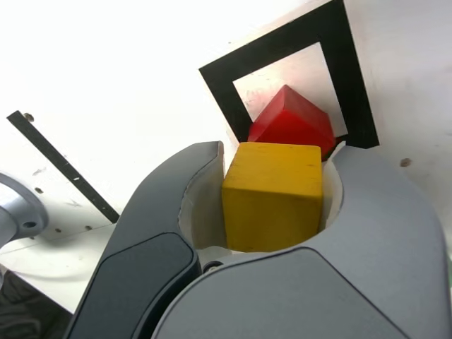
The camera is 19 centimeters above the tabletop.
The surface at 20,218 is 2 centimeters above the tabletop.
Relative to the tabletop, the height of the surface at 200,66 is 0 centimeters.
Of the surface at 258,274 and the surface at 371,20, the surface at 371,20 is lower.
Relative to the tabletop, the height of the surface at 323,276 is 16 centimeters.
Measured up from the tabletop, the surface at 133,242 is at 15 centimeters.
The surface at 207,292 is 16 centimeters above the tabletop.
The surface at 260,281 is 16 centimeters above the tabletop.
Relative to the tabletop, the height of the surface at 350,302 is 16 centimeters.
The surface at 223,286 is 16 centimeters above the tabletop.
